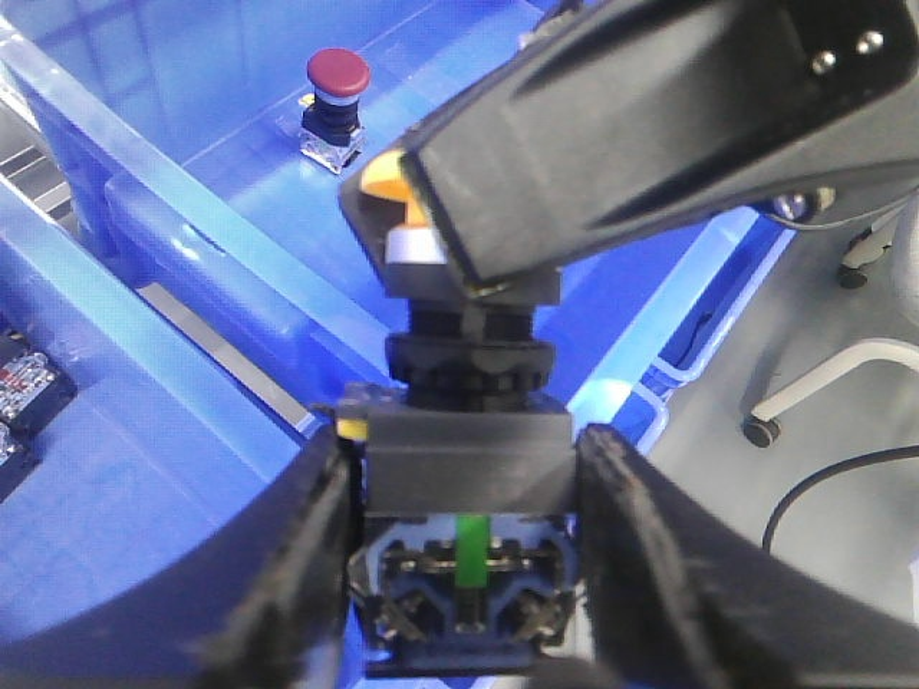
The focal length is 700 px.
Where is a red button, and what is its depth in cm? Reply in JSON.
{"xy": [336, 71], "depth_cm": 43.4}
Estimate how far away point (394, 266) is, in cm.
11.2
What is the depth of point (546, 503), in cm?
10.9
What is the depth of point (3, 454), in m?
0.34
